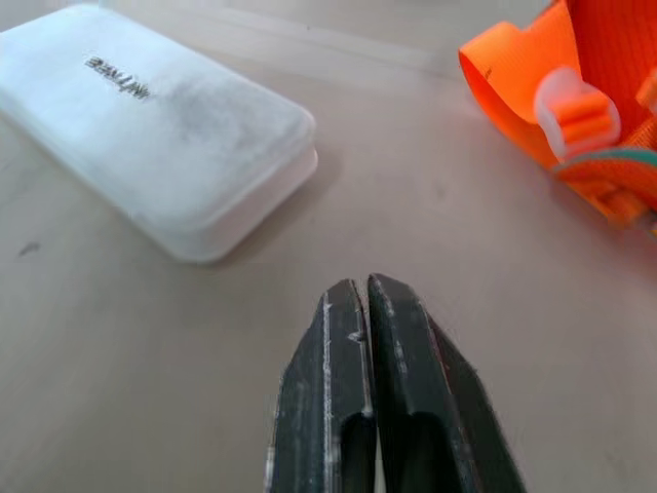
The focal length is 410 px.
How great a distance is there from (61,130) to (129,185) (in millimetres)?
52

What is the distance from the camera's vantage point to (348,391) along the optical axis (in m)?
0.061

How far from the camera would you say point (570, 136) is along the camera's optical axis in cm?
18.9

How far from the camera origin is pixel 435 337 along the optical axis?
0.232 ft

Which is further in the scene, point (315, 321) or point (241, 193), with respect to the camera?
point (241, 193)

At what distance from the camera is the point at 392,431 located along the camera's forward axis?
6.3cm

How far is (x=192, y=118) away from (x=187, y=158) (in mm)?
24

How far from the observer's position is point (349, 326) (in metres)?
0.074

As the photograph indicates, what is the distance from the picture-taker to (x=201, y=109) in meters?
0.178

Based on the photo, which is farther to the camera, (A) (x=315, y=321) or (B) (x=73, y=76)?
(B) (x=73, y=76)

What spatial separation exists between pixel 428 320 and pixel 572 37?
19.9 centimetres

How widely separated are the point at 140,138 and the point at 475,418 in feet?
0.544

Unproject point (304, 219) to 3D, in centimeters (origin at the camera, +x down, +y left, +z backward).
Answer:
(-1.2, 0.9, -18.3)

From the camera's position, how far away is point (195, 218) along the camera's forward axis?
148 millimetres

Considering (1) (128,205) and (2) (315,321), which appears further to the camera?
(1) (128,205)

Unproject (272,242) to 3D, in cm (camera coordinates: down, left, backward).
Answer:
(-0.1, 2.2, -17.7)

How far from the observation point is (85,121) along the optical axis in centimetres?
17.9

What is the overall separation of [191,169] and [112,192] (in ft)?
0.111

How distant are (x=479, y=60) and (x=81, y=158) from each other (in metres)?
0.196

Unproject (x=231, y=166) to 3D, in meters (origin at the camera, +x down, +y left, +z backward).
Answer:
(-0.031, 0.036, -0.161)

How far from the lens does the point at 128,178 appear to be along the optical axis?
0.523ft
